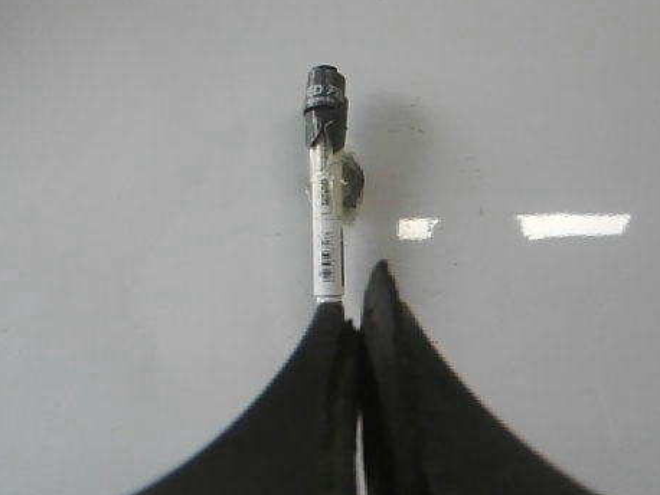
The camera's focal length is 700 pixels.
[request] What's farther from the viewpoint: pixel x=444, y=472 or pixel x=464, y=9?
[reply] Of pixel x=444, y=472 and pixel x=464, y=9, the more remote from the camera is pixel x=464, y=9.
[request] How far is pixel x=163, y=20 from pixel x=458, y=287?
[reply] The segment joining pixel x=163, y=20 and pixel x=458, y=287 has a length of 208 millimetres.
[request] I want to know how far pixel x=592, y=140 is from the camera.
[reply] As far as I can tell, pixel x=592, y=140 is 358 millimetres from the camera.
